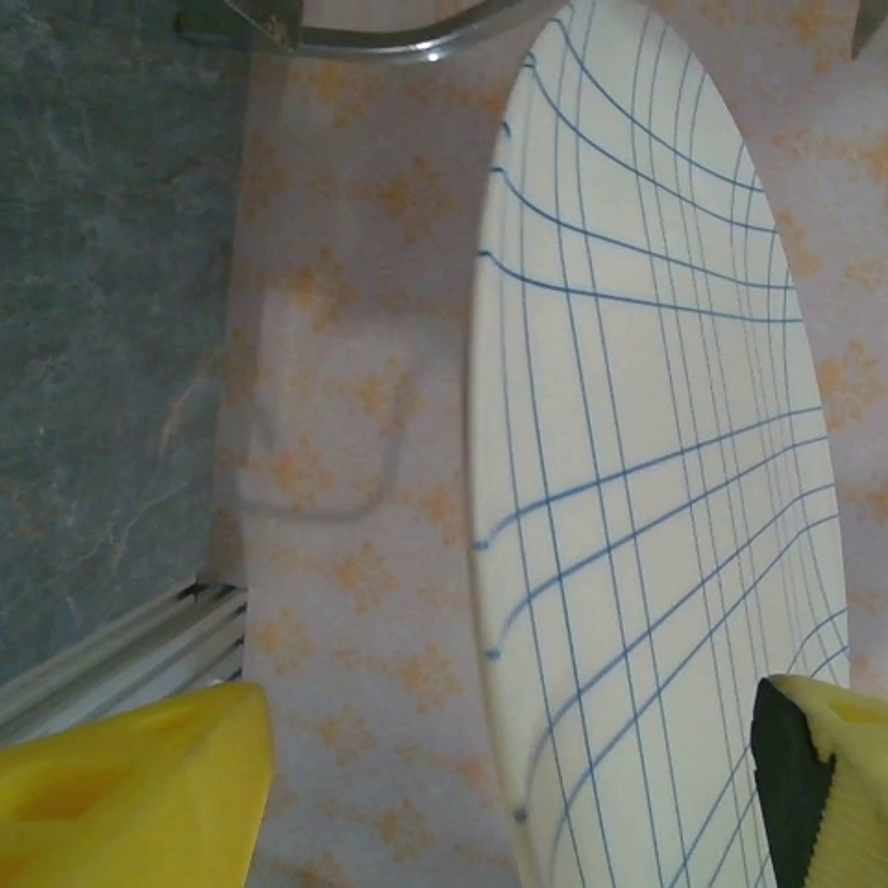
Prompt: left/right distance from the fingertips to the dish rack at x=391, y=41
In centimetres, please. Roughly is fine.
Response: Left by 6 centimetres.

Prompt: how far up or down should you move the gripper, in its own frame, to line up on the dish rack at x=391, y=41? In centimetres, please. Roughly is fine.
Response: Up by 10 centimetres.

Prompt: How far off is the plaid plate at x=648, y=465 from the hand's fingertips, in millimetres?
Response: 76 millimetres.

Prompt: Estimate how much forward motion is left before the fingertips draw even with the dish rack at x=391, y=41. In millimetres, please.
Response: 340 millimetres.

